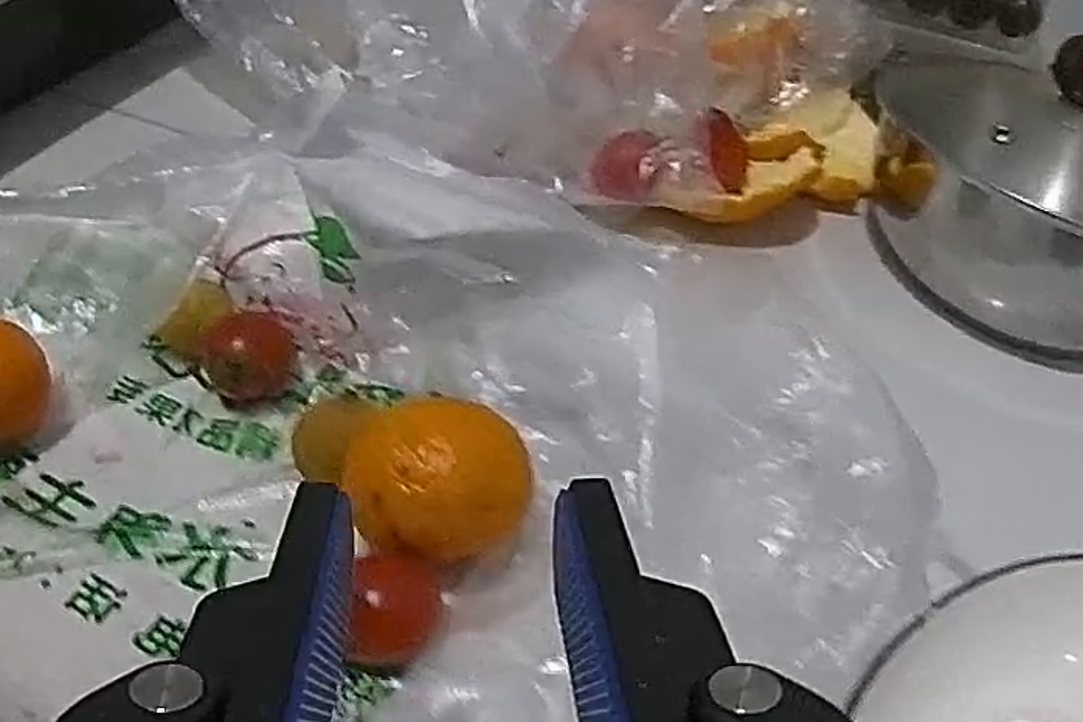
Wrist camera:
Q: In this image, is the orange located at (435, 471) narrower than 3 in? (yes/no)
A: yes
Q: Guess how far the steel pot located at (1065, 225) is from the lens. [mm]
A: 278 mm
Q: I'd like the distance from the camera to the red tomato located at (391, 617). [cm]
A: 19.7 cm
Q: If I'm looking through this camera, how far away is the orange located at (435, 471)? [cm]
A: 21.0 cm
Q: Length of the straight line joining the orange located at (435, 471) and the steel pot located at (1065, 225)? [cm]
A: 23.1 cm
